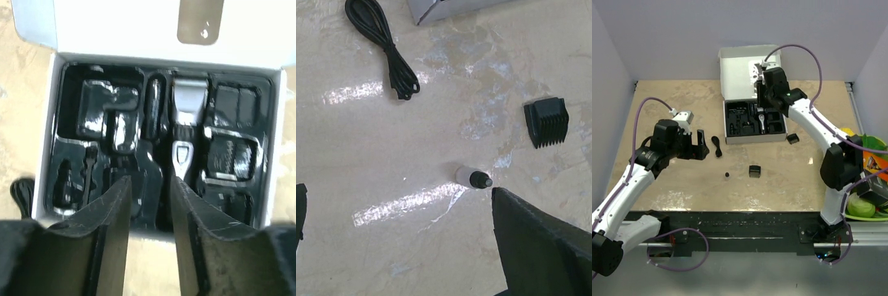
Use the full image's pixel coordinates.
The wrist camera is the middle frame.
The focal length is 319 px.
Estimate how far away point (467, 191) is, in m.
0.341
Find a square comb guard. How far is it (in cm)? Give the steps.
Position in the image: (546, 122)
Opposite edges: (542, 98), (553, 144)
Span in pixels = √((553 − 542)² + (144 − 98)²) = 47 px
Actual span ≈ 5.5 cm
Distance = focal length × actual span ÷ span in pixels = 319 × 5.5 ÷ 47 = 37.3 cm
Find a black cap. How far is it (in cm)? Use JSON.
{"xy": [472, 178], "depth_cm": 30.4}
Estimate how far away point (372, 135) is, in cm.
31.2
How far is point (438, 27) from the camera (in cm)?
33.0
